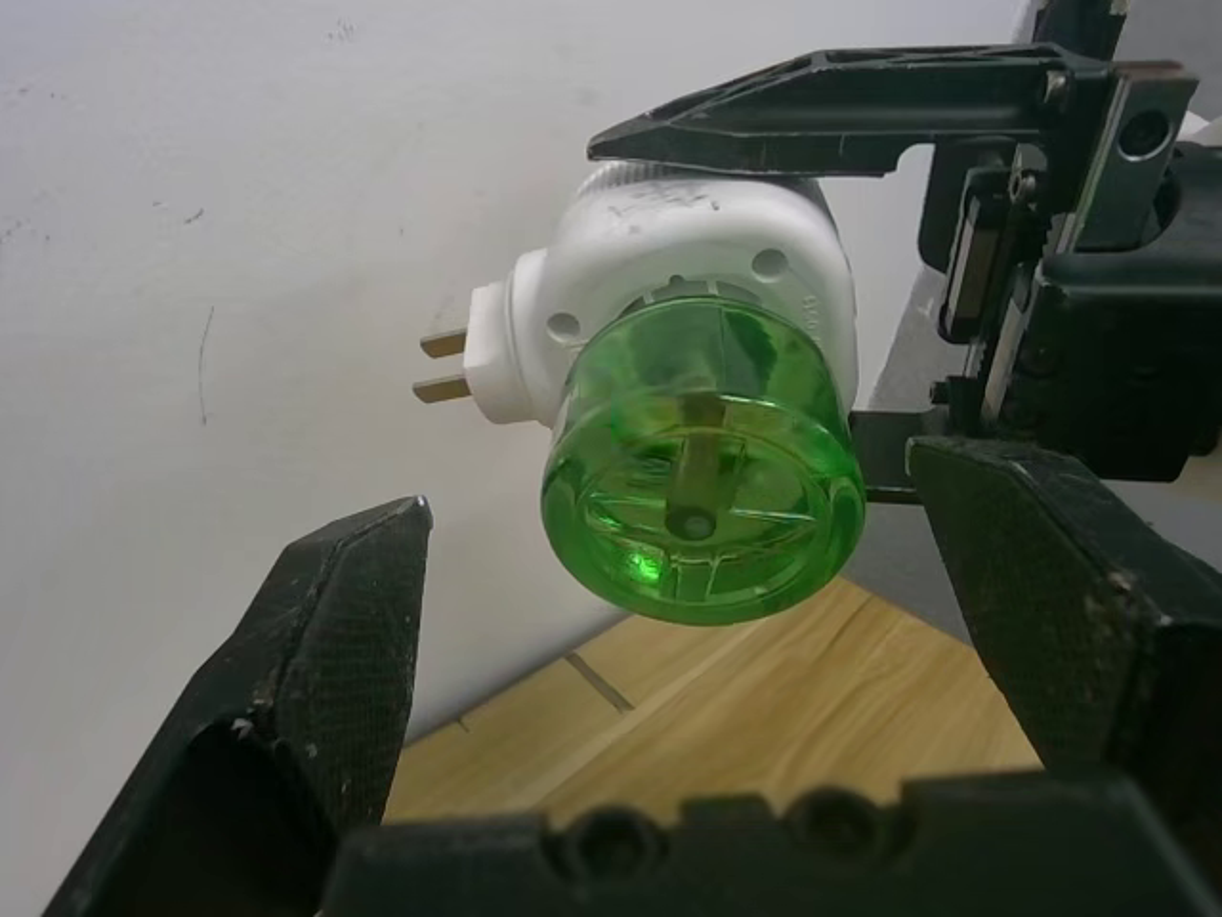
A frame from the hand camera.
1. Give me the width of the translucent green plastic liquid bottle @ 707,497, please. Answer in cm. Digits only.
4.3
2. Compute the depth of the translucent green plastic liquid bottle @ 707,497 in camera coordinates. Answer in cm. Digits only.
10.4
